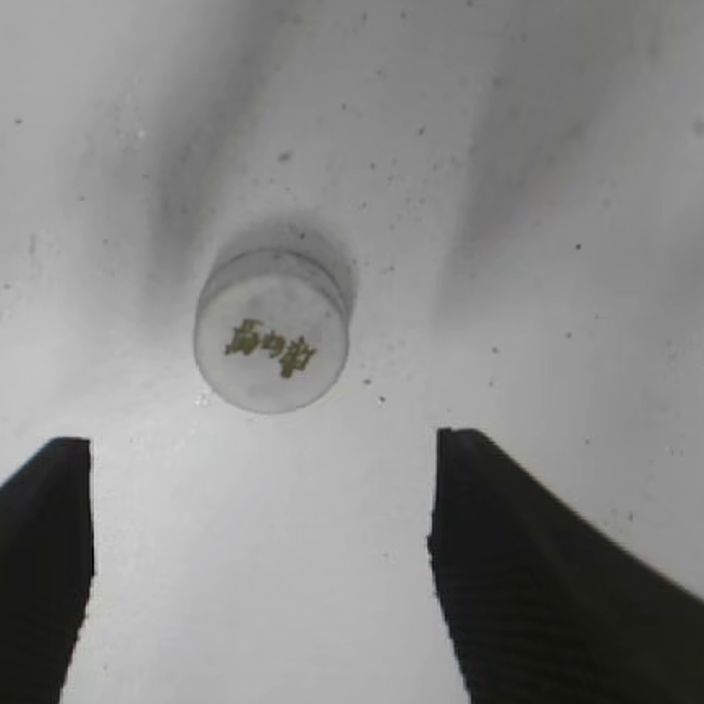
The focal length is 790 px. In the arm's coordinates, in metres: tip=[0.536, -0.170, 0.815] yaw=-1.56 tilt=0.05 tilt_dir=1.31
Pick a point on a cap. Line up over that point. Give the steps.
Cap: pixel (272, 340)
Going straight down, the gripper lands at: (271, 384)
Offset right in the image ≈ 0.000 m
Offset up in the image ≈ 0.009 m
Image right, in the arm's axes = (cos(yaw), sin(yaw)) = (cos(-1.56), sin(-1.56)) = (0.011, -1.000)
Image up, in the arm's axes = (-sin(yaw), cos(yaw)) = (1.000, 0.011)
Move = offset right · image right + offset up · image up = 0.000 · (0.011, -1.000) + 0.009 · (1.000, 0.011) = (0.009, 0.000) m
Goal = tip + move = (0.536, -0.170) + (0.009, 0.000) = (0.545, -0.170) m
Distance to move = √(0.009² + 0.000²) = 0.009 m
Lined up before the move (within 0.02 m)? 0.009 < 0.02, so yes
